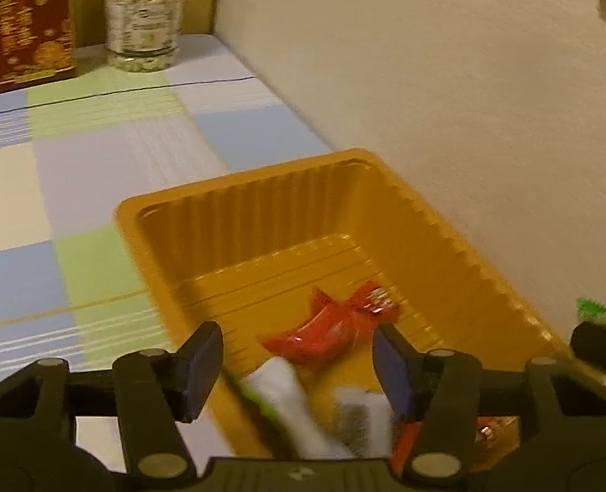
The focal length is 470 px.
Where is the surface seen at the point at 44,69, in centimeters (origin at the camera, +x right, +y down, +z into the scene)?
(-30.4, -20.3, 46.0)

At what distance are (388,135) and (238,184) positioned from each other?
17.0 cm

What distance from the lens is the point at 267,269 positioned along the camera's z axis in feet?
1.150

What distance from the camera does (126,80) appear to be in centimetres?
51.0

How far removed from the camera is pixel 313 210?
1.193ft

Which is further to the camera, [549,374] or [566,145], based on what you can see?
[566,145]

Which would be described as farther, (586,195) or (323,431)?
(586,195)

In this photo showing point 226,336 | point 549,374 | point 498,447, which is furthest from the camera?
point 226,336

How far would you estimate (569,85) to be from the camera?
25.9 centimetres

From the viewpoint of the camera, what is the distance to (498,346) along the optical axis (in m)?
0.298

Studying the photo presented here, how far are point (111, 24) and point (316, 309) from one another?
0.433 metres

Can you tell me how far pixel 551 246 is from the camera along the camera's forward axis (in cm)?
30.4

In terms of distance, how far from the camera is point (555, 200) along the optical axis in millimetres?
292

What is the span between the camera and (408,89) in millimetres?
381

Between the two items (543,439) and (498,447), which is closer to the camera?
(543,439)

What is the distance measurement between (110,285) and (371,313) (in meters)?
0.186

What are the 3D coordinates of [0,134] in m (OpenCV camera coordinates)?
(-0.312, -0.111, 0.400)

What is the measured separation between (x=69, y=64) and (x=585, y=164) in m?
0.537

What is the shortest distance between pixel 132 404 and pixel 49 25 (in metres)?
0.512

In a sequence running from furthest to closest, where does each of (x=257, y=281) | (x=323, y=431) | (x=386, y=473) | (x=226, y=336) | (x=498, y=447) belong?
(x=257, y=281) → (x=226, y=336) → (x=498, y=447) → (x=323, y=431) → (x=386, y=473)

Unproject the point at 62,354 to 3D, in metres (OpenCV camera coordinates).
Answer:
(-0.153, 0.071, 0.265)

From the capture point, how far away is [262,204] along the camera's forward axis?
0.332 metres

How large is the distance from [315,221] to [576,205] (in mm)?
199
